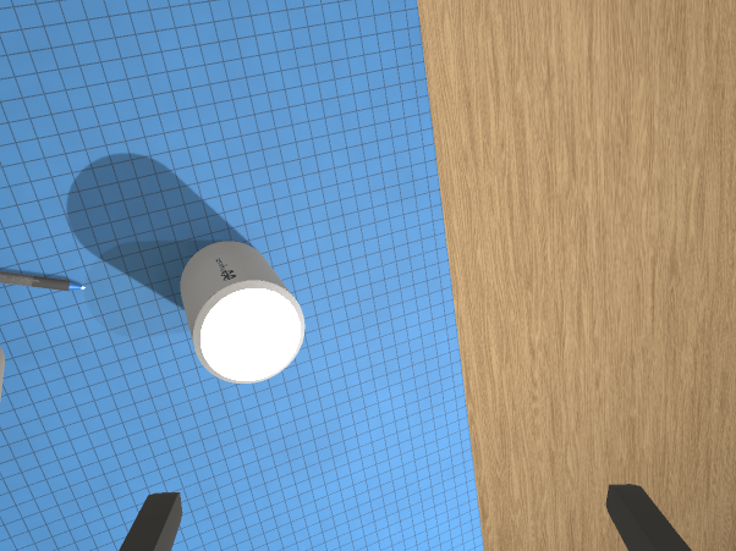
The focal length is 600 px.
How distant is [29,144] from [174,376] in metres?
0.21

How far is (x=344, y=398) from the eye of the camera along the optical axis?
0.57 metres

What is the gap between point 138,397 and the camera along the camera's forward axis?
1.622 feet

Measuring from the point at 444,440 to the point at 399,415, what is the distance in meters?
0.07

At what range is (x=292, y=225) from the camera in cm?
49.7

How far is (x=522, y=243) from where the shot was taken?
58.35 inches

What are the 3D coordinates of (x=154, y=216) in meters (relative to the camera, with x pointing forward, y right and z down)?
(0.456, -0.162, -0.044)

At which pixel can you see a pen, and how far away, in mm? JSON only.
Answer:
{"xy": [9, 277], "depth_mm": 426}

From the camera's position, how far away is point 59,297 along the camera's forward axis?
0.45 m

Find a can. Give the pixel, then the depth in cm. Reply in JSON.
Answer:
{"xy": [240, 313], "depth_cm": 38.7}

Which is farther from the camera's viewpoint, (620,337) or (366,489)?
(620,337)

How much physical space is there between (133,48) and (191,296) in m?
0.18

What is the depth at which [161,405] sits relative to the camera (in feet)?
1.65

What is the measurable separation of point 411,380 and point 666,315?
4.654ft

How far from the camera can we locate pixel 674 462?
1964 millimetres

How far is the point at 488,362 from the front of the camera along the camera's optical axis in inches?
61.27

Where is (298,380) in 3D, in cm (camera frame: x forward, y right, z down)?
(54.3, -6.2, 9.5)
